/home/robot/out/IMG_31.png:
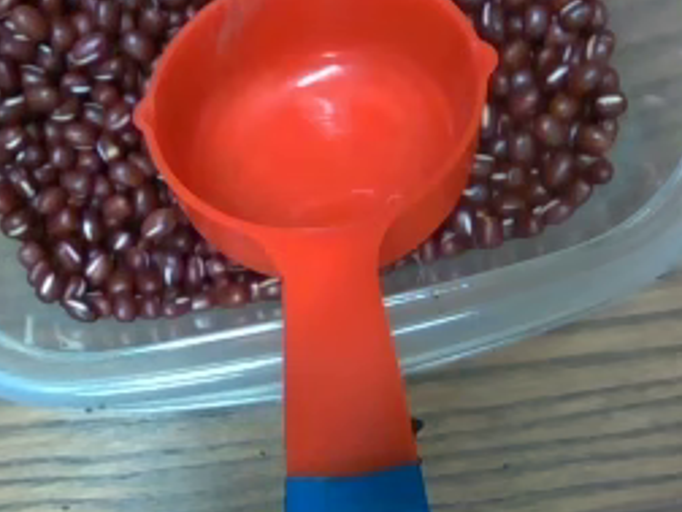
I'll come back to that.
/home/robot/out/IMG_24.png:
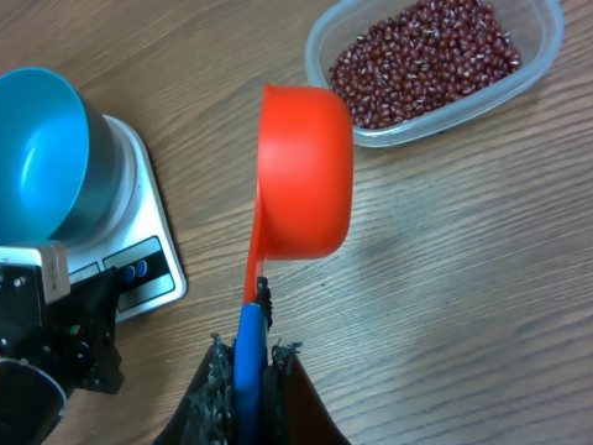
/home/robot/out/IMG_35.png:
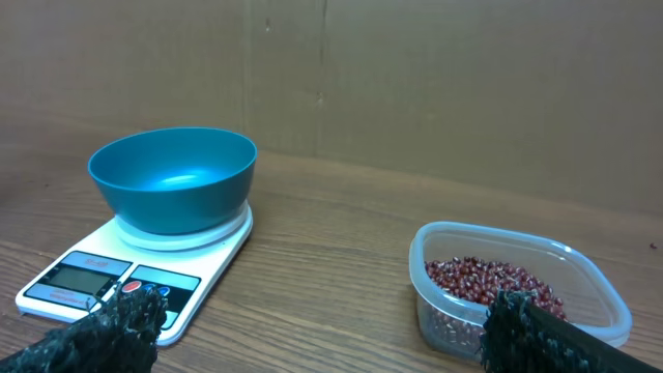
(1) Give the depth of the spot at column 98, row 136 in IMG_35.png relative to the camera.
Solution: Depth: 665 millimeters.
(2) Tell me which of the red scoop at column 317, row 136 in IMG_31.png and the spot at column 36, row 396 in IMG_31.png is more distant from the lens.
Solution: It's the red scoop at column 317, row 136 in IMG_31.png.
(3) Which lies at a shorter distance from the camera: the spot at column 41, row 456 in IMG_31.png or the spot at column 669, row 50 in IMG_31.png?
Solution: The spot at column 669, row 50 in IMG_31.png is nearer.
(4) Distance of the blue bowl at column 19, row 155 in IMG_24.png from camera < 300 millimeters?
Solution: No.
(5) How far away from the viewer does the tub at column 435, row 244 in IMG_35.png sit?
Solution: Around 328 millimeters.
